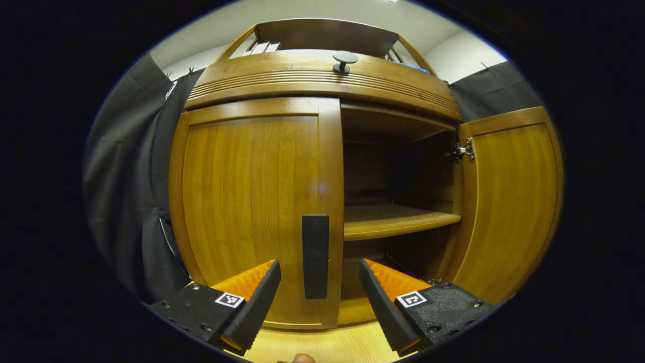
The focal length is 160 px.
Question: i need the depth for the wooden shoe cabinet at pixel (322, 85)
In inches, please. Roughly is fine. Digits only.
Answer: 8

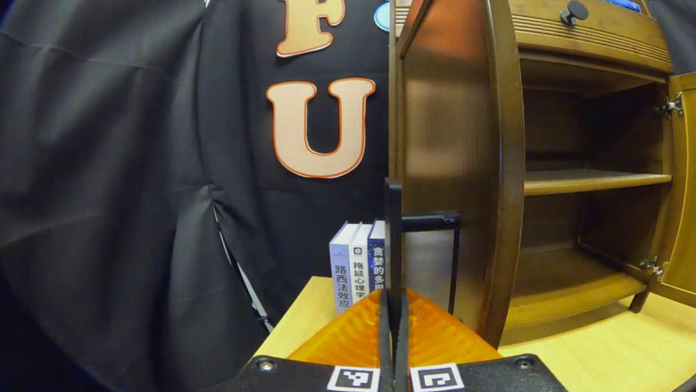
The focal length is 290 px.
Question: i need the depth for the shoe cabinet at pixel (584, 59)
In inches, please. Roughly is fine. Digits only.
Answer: 11

